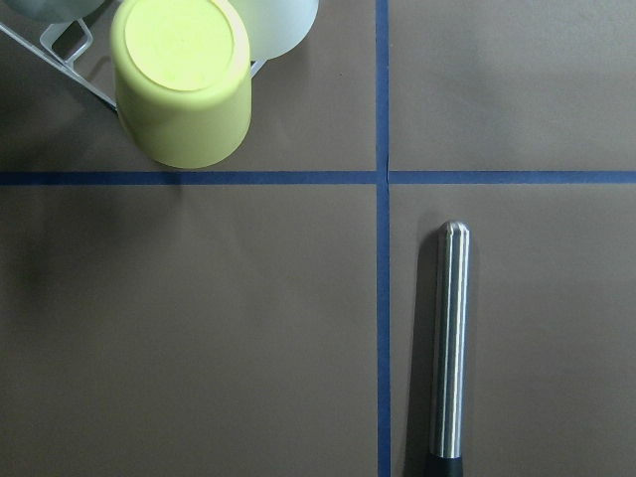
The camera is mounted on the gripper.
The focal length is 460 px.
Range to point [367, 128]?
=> 34.9 centimetres.
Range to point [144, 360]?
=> 34.2 centimetres.
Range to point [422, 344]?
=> 35.3 centimetres.
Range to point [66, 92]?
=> 33.7 centimetres.
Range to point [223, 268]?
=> 34.4 centimetres.
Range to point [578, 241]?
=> 35.8 centimetres.
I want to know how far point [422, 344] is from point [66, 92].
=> 32.4 centimetres.
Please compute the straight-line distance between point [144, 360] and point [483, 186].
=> 28.6 centimetres.
